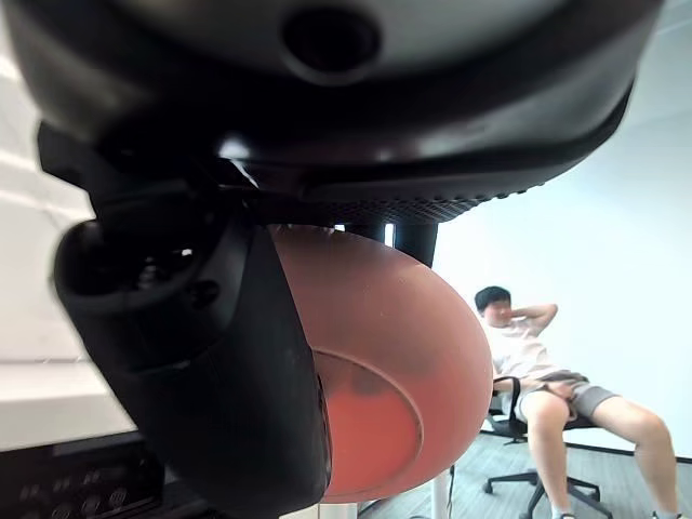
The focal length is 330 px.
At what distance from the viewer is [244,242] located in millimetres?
64

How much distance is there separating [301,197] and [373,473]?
0.114m

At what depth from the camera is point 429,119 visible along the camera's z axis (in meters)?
0.046

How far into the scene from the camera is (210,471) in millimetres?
71

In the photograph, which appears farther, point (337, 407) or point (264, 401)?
point (337, 407)

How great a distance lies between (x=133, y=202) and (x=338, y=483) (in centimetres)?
12.9

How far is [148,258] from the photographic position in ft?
0.193

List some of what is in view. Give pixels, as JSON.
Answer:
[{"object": "pink plate", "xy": [390, 368]}]

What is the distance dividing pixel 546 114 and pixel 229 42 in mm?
44

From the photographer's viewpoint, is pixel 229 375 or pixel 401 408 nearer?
pixel 229 375

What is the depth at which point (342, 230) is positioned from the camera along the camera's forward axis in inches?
4.38

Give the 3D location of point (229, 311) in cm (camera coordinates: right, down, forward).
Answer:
(-2.2, 0.7, 6.2)

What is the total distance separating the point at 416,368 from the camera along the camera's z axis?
0.342ft

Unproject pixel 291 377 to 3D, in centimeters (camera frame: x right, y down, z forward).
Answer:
(-1.3, 2.5, 7.8)

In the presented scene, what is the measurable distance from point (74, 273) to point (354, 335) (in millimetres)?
69

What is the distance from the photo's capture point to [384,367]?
0.102 m

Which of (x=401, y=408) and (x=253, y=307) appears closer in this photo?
(x=253, y=307)

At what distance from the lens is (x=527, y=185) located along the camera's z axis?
0.190 ft
